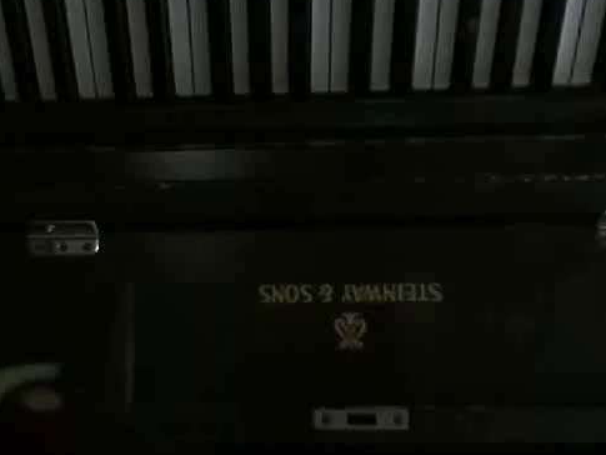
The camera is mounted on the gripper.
Q: what is distance of point (556,68) to the camera
A) 34.5 cm
B) 64.5 cm
A: B)
Q: What distance is point (406,160) from the camera at?
A) 63.5 cm
B) 31.1 cm
C) 129.7 cm
D) 265.1 cm
A: A)
Q: What is the true 3D distance from point (414,245) to point (590,219)?
A) 11.8 cm
B) 6.0 cm
A: A)
Q: Quick sanity check: point (324,108) more than 90 cm out from the camera?
A) Yes
B) No
A: B)
Q: What's the z-distance of point (64,218) from the camera?
A) 62.9 cm
B) 42.2 cm
A: A)
Q: How far is point (590,219) from where the picture was taken?
A) 64.2 cm
B) 34.5 cm
A: A)
